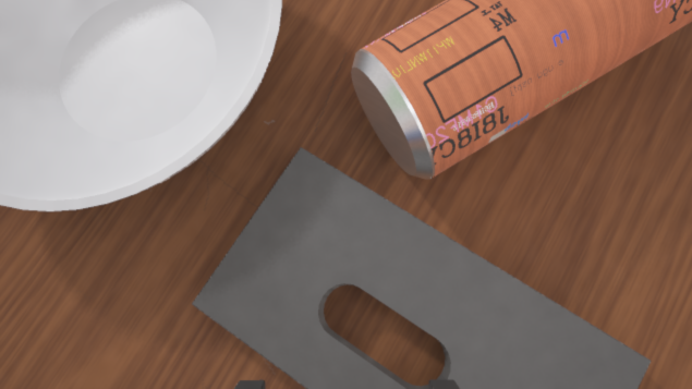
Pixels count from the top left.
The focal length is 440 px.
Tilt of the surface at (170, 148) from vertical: 48 degrees
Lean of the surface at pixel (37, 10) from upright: 50 degrees
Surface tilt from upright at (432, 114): 58 degrees
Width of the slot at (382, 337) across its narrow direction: 0.020 m
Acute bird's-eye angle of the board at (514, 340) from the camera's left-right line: 33 degrees
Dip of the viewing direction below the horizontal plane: 76 degrees
